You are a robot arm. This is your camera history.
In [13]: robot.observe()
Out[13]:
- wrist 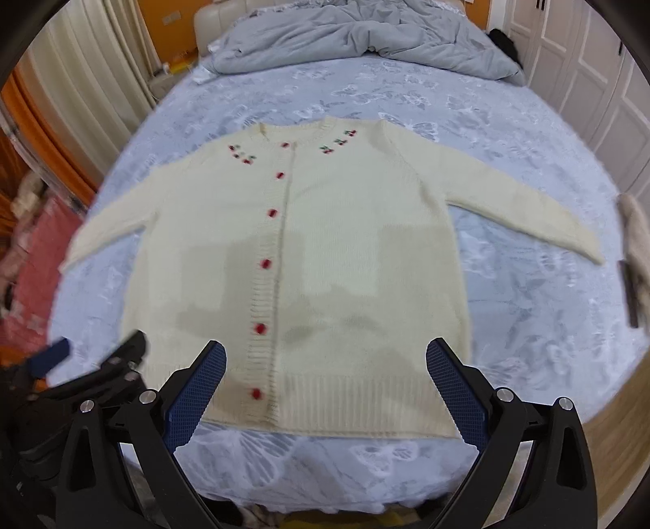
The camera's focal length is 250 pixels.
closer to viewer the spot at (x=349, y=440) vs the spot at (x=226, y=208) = The spot at (x=349, y=440)
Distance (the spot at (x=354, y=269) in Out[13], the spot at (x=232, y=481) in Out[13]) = 30.9 cm
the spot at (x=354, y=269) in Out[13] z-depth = 31.0 cm
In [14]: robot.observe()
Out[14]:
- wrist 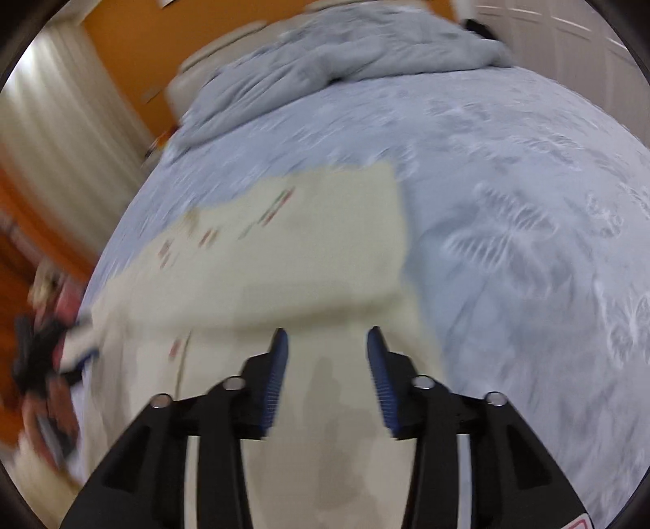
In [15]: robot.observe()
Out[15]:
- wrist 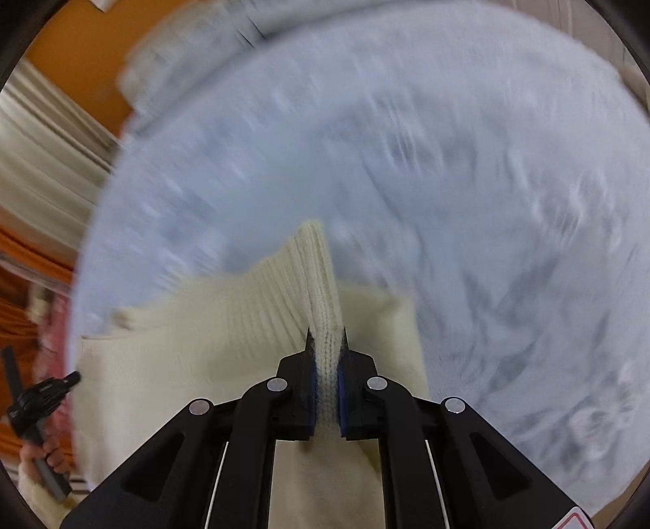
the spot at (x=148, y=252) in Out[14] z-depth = 40.5 cm
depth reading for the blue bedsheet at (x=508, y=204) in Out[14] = 20.6 cm
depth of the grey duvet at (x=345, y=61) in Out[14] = 59.2 cm
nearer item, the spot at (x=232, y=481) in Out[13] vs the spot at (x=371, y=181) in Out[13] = The spot at (x=232, y=481) in Out[13]
